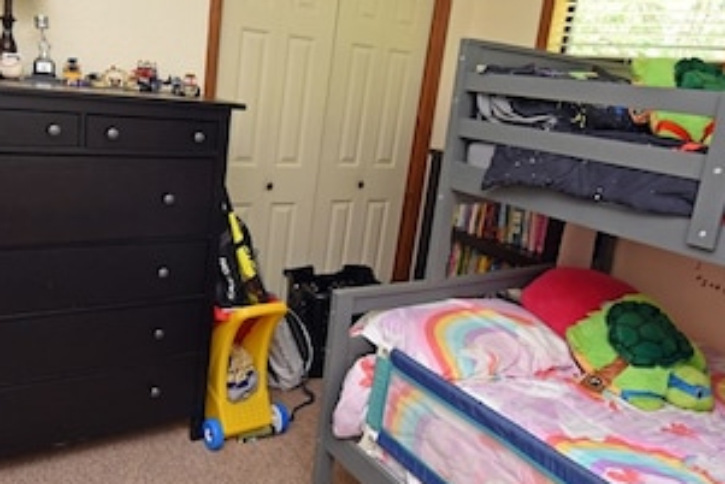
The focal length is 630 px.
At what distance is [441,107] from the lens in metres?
3.45

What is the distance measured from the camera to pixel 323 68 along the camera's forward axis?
300 cm

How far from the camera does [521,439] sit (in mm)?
1488

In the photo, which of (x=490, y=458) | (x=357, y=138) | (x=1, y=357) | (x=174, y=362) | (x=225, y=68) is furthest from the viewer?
(x=357, y=138)

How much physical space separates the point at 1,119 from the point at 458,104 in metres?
1.40

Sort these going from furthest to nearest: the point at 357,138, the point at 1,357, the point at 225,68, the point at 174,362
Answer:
the point at 357,138, the point at 225,68, the point at 174,362, the point at 1,357

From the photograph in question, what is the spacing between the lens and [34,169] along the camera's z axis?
5.81 feet

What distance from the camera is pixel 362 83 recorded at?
3.17 m

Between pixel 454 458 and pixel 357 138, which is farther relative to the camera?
pixel 357 138

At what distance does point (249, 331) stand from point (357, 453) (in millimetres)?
732

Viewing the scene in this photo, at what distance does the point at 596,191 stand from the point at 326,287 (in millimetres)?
1660

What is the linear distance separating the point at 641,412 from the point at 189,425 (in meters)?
1.56

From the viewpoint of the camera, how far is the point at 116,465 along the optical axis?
2.18 metres

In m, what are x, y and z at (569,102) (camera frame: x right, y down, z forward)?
(0.60, -0.42, 1.91)

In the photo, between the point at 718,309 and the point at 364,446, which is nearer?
the point at 364,446

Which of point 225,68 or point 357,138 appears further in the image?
point 357,138

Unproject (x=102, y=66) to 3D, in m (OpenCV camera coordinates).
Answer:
(-1.01, -0.68, 2.30)

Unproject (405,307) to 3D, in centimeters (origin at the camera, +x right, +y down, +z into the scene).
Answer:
(13, 21, 210)

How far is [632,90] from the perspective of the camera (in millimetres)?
1711

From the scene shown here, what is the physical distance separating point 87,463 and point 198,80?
152 cm

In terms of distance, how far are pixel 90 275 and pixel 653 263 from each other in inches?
86.9

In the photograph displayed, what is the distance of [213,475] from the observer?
222 cm

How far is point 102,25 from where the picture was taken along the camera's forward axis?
225cm
